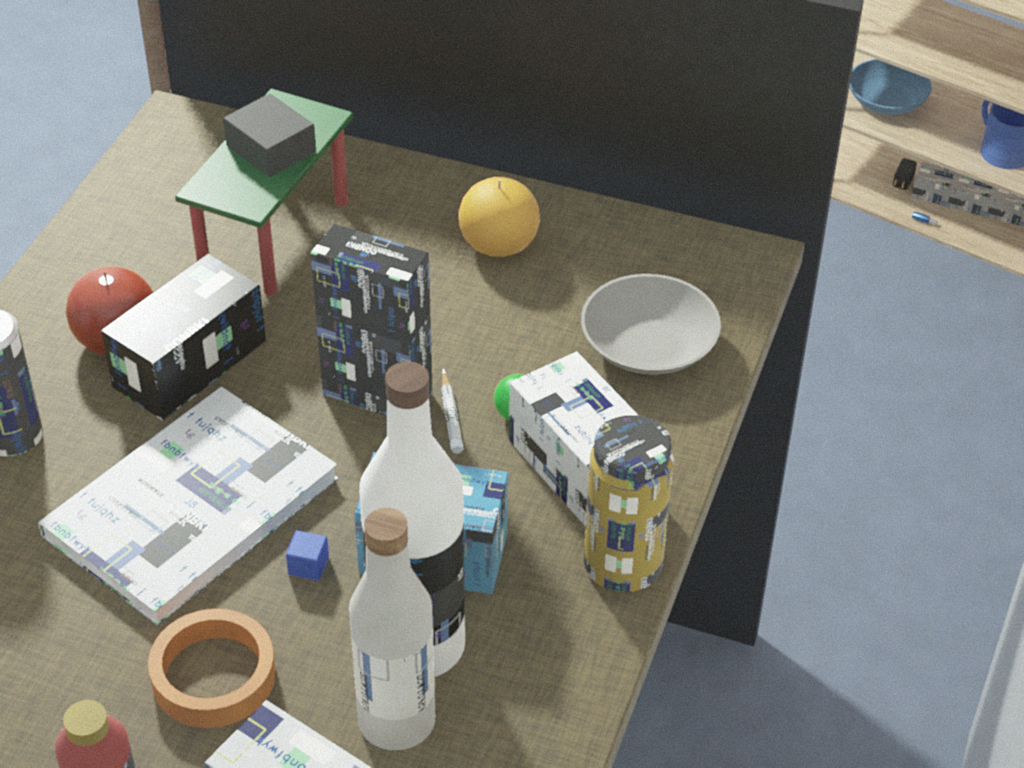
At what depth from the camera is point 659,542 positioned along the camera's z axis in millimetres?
1544

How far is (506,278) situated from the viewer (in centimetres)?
184.3

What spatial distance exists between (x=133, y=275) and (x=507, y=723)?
0.557 metres

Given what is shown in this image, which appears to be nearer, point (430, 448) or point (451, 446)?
point (430, 448)

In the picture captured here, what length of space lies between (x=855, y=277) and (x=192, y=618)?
5.347 feet

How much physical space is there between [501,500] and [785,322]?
59.3 cm

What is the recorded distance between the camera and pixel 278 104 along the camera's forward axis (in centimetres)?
180.8

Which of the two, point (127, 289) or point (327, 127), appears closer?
point (127, 289)

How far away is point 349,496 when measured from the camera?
164.6 cm

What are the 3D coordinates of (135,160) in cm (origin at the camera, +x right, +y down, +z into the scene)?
(-38.5, -22.9, 196.3)

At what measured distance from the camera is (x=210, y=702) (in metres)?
1.466

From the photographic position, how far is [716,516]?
2.280 metres

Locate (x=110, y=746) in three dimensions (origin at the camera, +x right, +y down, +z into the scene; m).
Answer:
(-0.286, 0.258, 1.365)

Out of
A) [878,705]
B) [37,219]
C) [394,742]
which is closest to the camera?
[394,742]

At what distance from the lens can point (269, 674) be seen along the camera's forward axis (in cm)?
149.0

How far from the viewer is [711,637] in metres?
2.433

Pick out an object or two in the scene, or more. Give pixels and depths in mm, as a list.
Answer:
- box (369,313): 1629 mm
- bowl (650,323): 1796 mm

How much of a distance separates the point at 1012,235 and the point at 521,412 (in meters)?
1.557
